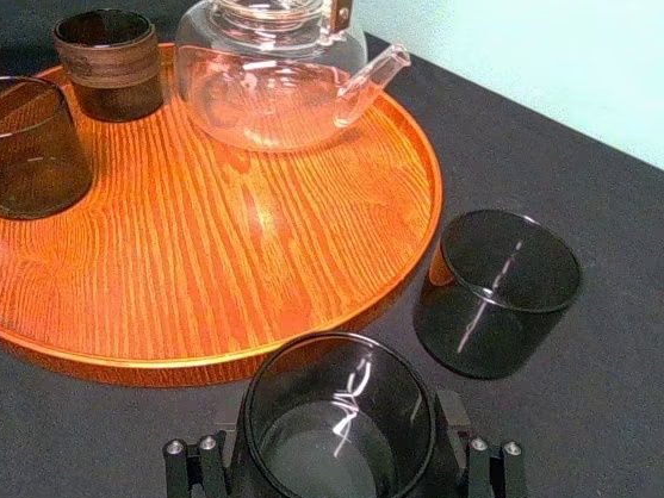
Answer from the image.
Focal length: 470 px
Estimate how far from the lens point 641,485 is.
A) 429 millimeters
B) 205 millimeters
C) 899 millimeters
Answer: B
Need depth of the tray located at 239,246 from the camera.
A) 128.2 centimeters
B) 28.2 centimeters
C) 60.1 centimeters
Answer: B
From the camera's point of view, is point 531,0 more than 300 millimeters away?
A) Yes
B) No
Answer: A
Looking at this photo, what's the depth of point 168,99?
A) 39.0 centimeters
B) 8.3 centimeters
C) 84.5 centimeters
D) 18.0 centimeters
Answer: A
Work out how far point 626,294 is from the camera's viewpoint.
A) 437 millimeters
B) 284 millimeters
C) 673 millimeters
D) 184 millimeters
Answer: B
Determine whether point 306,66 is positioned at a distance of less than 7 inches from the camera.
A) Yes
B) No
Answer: B
